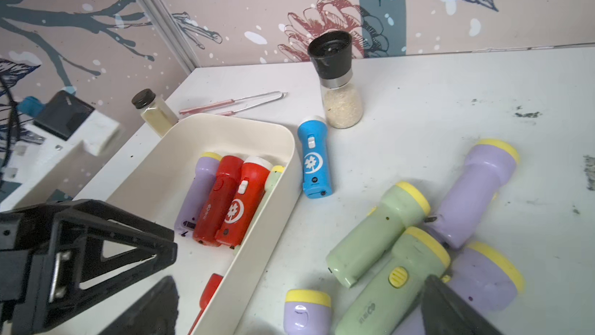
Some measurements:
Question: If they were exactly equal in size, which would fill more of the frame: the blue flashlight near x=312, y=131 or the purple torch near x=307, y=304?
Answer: The purple torch

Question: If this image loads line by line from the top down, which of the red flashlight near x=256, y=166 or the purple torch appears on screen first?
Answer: The red flashlight

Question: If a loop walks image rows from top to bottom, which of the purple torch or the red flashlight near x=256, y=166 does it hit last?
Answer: The purple torch

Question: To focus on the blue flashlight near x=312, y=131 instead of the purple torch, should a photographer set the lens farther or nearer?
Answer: Farther

